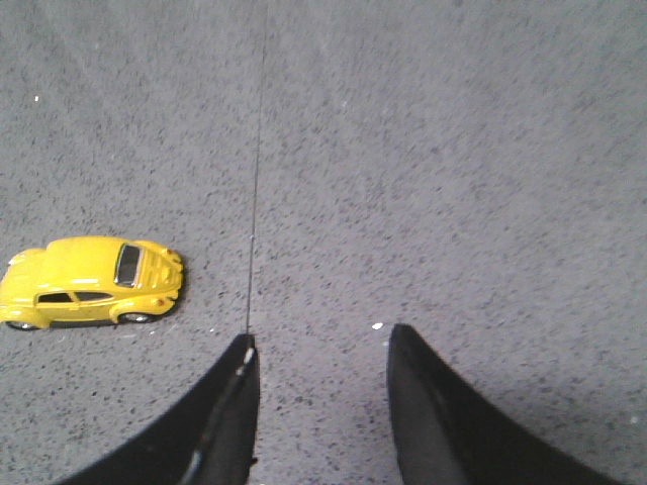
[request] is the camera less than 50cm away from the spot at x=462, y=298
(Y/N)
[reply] Y
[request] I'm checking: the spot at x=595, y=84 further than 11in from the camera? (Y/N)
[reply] Y
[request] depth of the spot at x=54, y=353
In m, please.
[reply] Around 0.286m
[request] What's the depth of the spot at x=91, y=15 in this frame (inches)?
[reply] Around 18.9in
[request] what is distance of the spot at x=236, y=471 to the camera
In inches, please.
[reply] Around 3.4in
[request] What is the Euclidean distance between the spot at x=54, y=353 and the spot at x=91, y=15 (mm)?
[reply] Around 343mm
